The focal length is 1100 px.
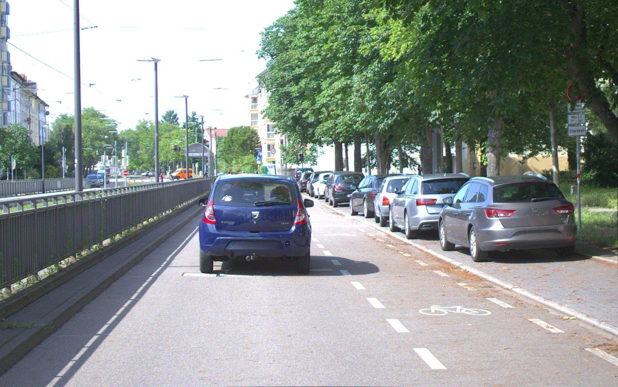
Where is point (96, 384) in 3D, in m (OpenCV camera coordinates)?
(-1.54, 1.41, 8.06)

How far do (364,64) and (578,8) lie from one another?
96.2 feet

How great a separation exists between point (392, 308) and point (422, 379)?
13.9ft

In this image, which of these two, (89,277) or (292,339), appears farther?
(89,277)

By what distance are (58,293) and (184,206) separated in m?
22.8

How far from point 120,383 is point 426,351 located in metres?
2.87

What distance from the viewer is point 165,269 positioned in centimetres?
1718

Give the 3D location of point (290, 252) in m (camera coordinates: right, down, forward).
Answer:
(-0.23, 0.90, 15.85)

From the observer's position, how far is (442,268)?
18140 millimetres

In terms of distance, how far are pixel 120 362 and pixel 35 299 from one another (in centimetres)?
279

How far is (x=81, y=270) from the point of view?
563 inches

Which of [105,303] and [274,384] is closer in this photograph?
[274,384]

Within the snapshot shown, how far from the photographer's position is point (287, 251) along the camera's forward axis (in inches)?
625

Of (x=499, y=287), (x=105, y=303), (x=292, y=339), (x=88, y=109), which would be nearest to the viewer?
(x=292, y=339)

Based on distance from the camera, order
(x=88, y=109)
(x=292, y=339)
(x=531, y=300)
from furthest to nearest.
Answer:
(x=88, y=109)
(x=531, y=300)
(x=292, y=339)

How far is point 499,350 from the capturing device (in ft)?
32.0

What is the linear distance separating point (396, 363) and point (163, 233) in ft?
52.0

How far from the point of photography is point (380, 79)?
42.1 meters

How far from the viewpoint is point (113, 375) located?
27.6ft

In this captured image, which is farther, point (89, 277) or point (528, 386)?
point (89, 277)

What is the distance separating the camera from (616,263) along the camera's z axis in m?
17.4

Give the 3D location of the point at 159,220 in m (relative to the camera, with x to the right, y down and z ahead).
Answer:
(-3.61, 0.74, 27.07)

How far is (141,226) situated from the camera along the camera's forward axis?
23.1 metres
